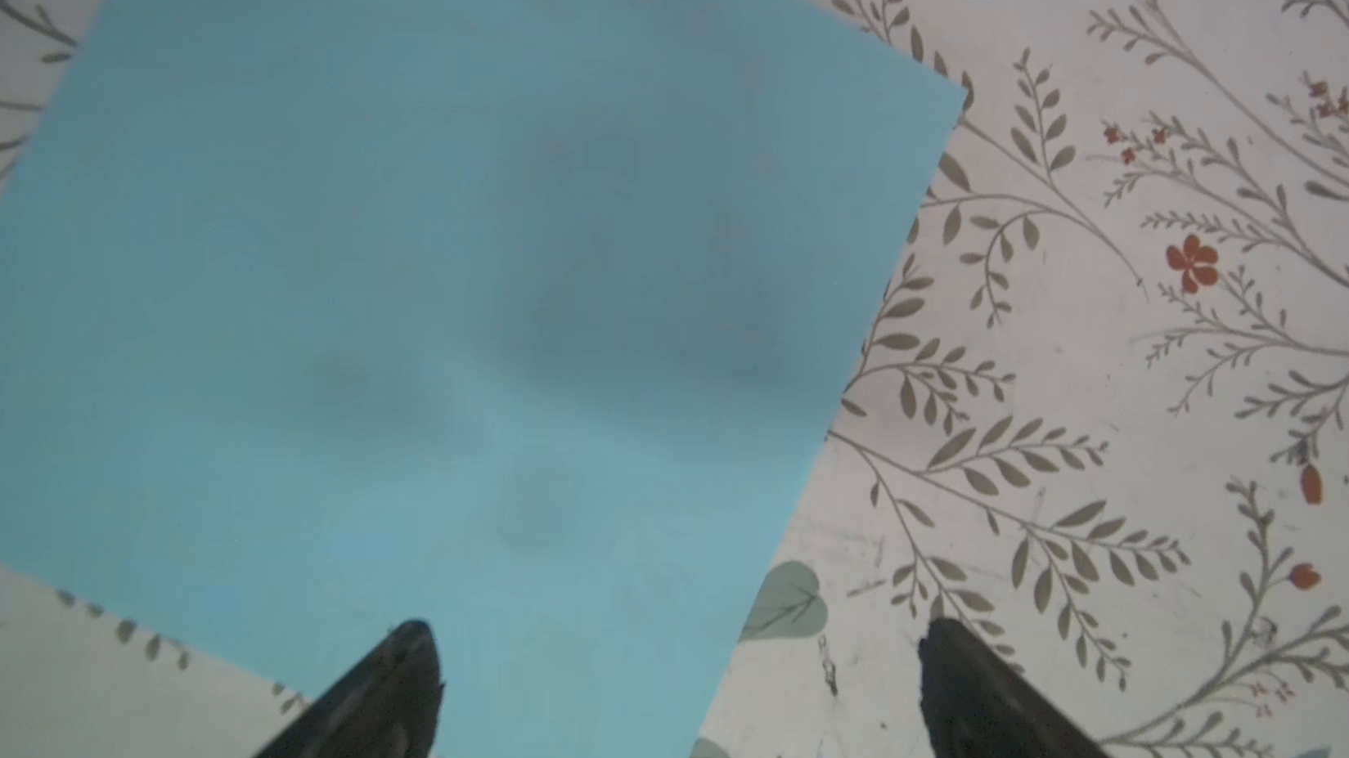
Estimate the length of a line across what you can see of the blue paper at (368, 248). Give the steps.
Physical size: about 19.7 cm
Opposite edges: (51, 108), (818, 448)
Size in the image = sqrt((818 - 51)^2 + (448 - 108)^2) = 839 px
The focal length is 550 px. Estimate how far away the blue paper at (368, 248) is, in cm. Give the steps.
Depth = focal length * physical size / size in the image = 550 * 19.7 / 839 = 12.9 cm
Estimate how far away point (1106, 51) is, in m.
0.148
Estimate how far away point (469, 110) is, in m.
0.135
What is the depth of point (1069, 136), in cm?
14.7
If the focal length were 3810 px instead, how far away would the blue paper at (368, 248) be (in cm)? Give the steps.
Depth = focal length * physical size / size in the image = 3810 * 19.7 / 839 = 89.5 cm
